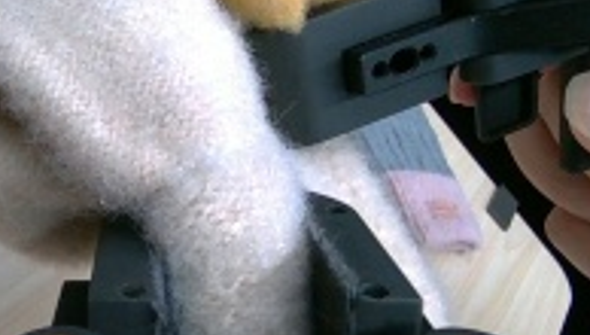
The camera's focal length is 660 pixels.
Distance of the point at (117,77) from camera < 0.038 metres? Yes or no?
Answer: no
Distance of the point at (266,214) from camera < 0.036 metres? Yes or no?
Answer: no
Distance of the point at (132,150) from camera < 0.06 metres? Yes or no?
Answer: no
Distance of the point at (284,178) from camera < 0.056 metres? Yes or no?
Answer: no
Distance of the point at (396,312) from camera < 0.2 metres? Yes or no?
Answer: yes
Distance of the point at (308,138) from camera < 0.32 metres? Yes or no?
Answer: yes
